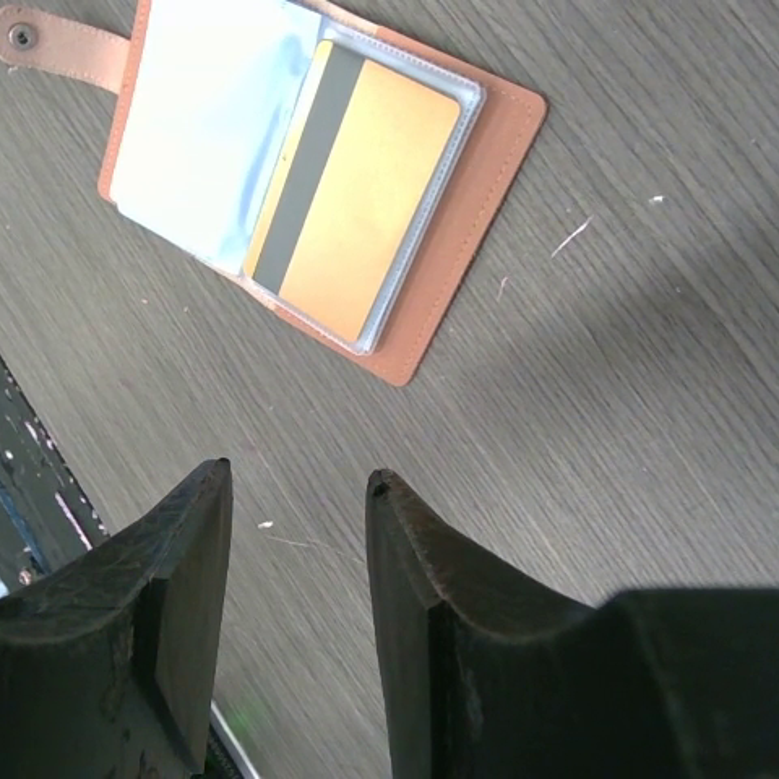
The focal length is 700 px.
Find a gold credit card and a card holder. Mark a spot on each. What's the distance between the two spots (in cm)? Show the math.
Gold credit card: at (372, 125), depth ≈ 22.1 cm
Card holder: at (81, 52), depth ≈ 27.8 cm
Gap in the image plane ≈ 12.2 cm
Depth gap = 27.8 − 22.1 = 5.7 cm
Straight-line distance = √(gap in the image plane² + depth gap²) = √(12.2² + 5.7²) = 13.5 cm
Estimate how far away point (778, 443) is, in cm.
19.7
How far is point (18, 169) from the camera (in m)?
0.329
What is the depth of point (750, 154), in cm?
18.3
